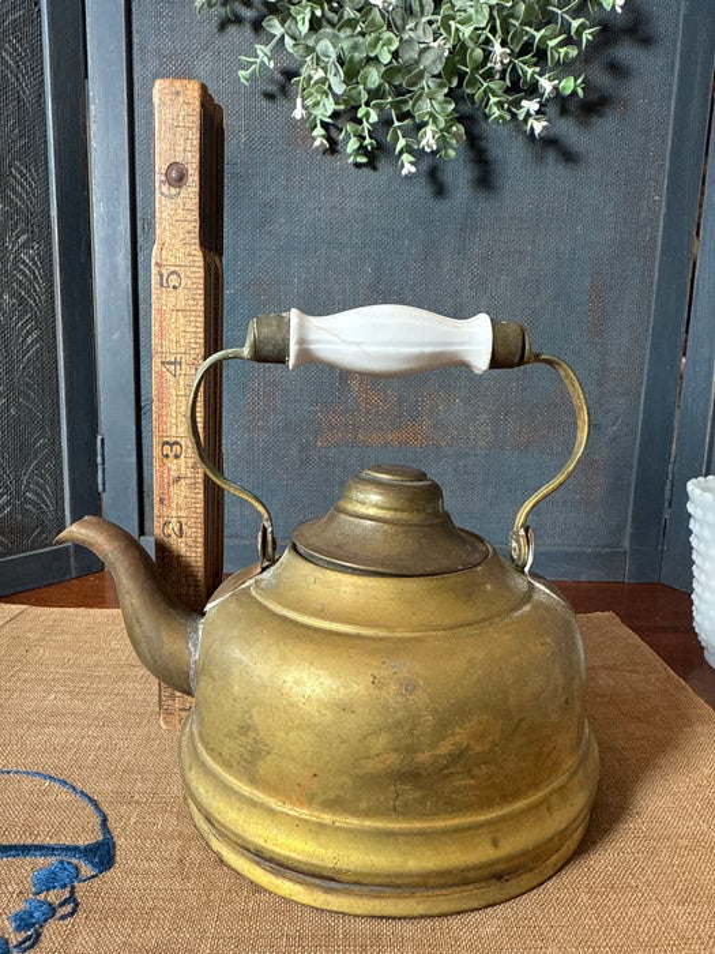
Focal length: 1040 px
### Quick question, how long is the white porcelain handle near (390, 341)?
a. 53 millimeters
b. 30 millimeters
a

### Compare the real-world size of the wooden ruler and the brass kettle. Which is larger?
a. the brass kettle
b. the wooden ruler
b

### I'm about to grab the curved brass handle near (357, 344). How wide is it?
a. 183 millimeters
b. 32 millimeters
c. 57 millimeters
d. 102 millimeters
d

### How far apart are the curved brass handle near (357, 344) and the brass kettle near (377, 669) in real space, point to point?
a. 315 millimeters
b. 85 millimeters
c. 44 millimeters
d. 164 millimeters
b

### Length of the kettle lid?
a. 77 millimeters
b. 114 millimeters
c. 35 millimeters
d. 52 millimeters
d

